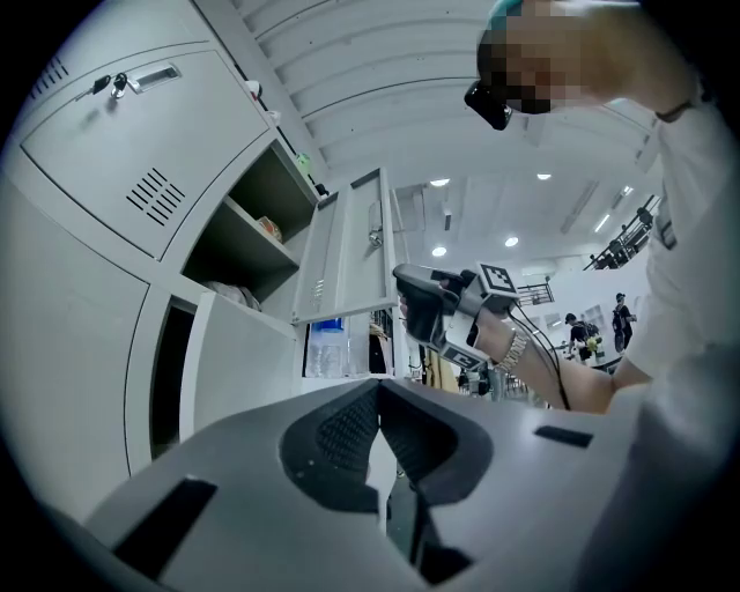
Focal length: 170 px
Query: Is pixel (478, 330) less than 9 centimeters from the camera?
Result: no
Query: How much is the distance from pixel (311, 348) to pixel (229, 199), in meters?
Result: 0.38 meters
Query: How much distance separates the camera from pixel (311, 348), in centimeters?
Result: 41 centimeters
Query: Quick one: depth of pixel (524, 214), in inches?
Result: 153 inches
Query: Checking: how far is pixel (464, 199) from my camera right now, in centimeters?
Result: 401 centimeters
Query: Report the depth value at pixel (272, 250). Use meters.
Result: 0.41 meters
